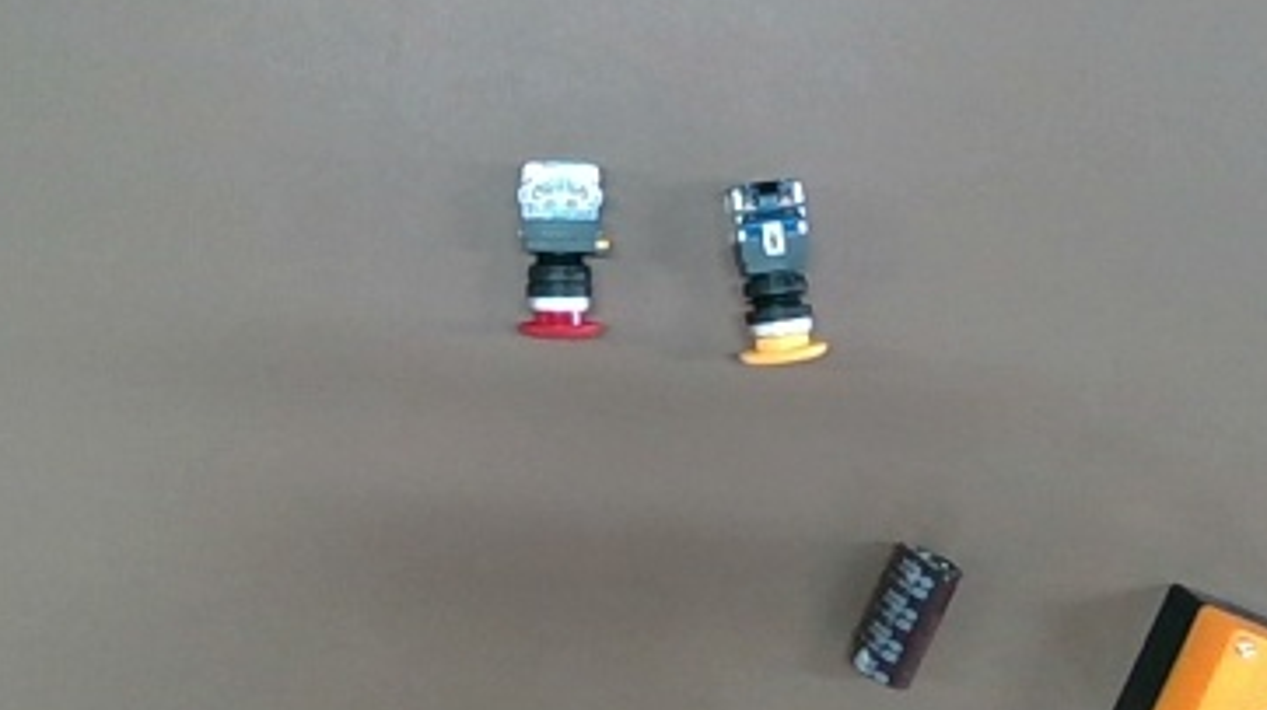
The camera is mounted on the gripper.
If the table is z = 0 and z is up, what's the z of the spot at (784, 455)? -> 0.0 in
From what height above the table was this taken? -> 24.4 in
